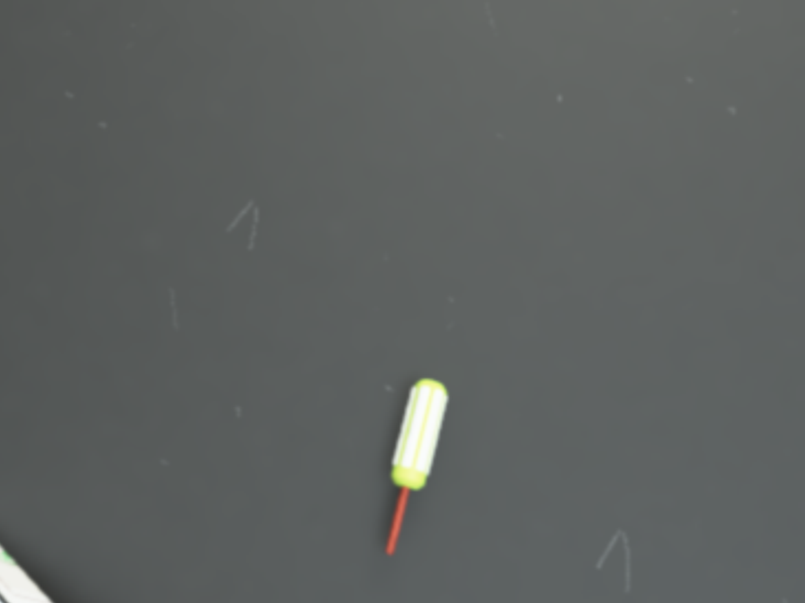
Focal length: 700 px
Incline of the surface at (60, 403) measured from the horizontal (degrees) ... 0 deg
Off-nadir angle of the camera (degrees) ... 21 deg
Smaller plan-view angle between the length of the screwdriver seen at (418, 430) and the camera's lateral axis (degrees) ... 76 deg
